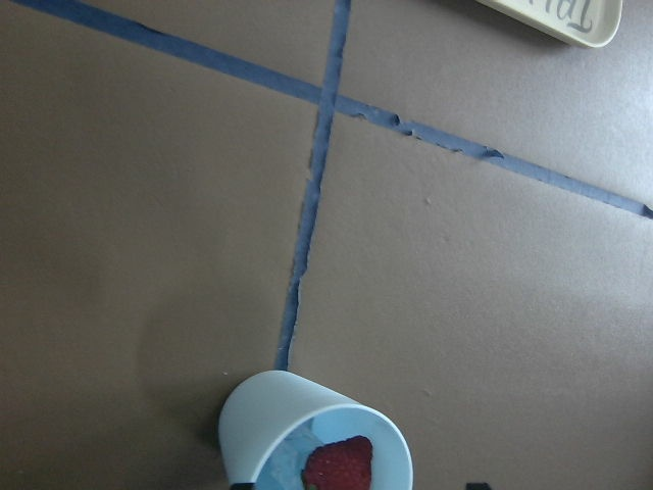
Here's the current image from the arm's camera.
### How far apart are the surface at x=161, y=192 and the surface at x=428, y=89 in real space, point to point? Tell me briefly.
Roughly 174 mm in a straight line.

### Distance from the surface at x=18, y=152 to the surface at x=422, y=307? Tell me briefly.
Around 234 mm.

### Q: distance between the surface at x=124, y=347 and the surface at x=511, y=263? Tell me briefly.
Around 255 mm.

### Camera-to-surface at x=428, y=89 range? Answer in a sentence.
That's 297 mm.

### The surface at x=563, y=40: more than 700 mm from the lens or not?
No

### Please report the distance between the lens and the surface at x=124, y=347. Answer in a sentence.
I'd say 230 mm.

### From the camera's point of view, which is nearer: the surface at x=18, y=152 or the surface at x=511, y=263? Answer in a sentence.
I'd say the surface at x=18, y=152.

